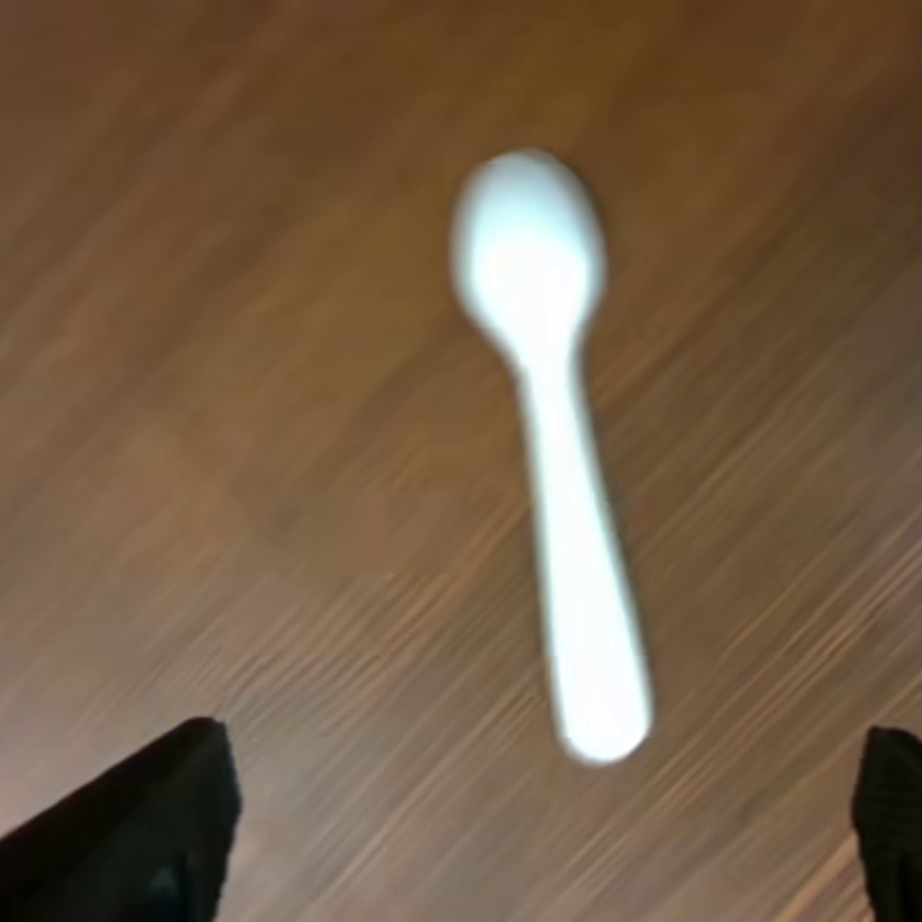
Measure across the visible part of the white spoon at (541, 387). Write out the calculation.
Real size ≈ 15.7 cm
Opposite edges: (517, 152), (580, 755)
Size in pixels = √((580 - 517)² + (755 - 152)²) = 606 px
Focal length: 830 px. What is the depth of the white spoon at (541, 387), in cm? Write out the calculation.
Depth = focal length · real size / size in pixels = 830 · 15.7 / 606 = 21.5 cm
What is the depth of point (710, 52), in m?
0.212
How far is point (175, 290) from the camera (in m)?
0.222
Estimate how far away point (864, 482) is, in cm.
21.1
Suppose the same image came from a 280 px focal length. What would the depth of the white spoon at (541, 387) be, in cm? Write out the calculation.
Depth = focal length · real size / size in pixels = 280 · 15.7 / 606 = 7.3 cm
